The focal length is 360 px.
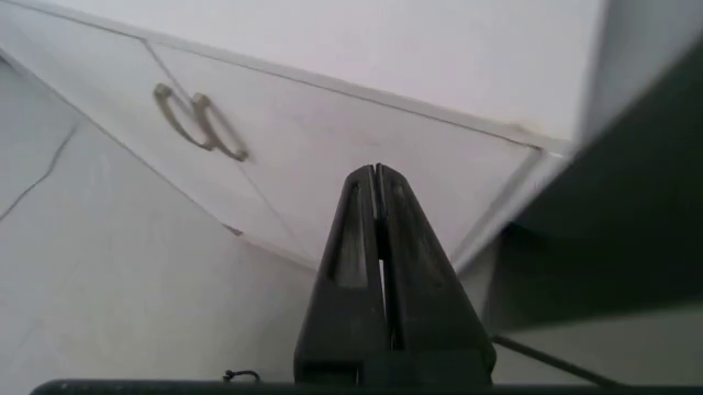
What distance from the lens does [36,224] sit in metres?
1.077

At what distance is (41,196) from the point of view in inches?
43.41

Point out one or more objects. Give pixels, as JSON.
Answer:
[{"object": "handles", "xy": [200, 119]}]

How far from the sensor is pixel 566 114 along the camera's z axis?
20.0cm

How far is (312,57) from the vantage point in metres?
0.235

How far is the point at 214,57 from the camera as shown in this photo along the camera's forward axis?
25.9cm

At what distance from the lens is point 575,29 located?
22.4 centimetres

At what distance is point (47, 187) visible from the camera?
1110mm

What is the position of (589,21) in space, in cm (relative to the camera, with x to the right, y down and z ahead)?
(15.3, -11.1, 22.4)

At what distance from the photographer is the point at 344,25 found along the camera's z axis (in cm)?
24.7
